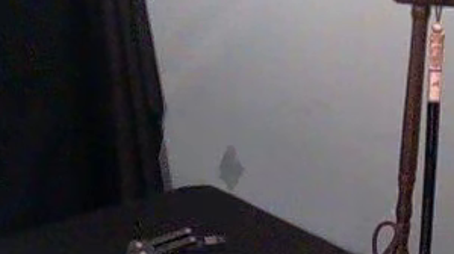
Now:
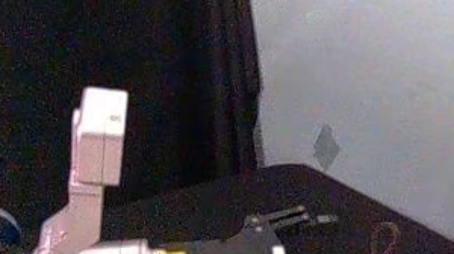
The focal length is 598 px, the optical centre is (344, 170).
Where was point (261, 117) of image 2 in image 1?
[165, 139]
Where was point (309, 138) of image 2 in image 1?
[215, 159]
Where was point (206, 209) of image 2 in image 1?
[106, 235]
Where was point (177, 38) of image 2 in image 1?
[73, 61]
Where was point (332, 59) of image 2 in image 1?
[231, 80]
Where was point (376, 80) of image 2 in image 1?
[274, 100]
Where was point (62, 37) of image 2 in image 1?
out of view
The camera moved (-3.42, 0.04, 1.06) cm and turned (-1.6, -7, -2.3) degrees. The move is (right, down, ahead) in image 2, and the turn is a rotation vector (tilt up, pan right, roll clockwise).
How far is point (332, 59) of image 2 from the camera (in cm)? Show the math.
Same point in image 1: (231, 80)
Lens distortion: small
Corrected for the turn = (231, 80) rotated by (1.6, 7, 2.3) degrees = (309, 61)
Disparity in x = 309 − 332 = -23 px
Pixels from centre = 309 − 344 = -35 px
Depth = (focal length × move right − pixels from centre × move ahead) / disparity = (598 × (-3.42) − (-35) × 1.06) / (-23) = (-2045.16 − (-37.1)) / (-23) = -2008.06 / (-23) = 87.3 cm
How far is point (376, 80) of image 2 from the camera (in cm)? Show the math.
Same point in image 1: (274, 100)
Lens distortion: small
Corrected for the turn = (274, 100) rotated by (1.6, 7, 2.3) degrees = (350, 82)
Disparity in x = 350 − 376 = -26 px
Pixels from centre = 350 − 344 = 6 px
Depth = (focal length × move right − pixels from centre × move ahead) / disparity = (598 × (-3.42) − 6 × 1.06) / (-26) = (-2045.16 − 6.36) / (-26) = -2051.52 / (-26) = 78.9 cm
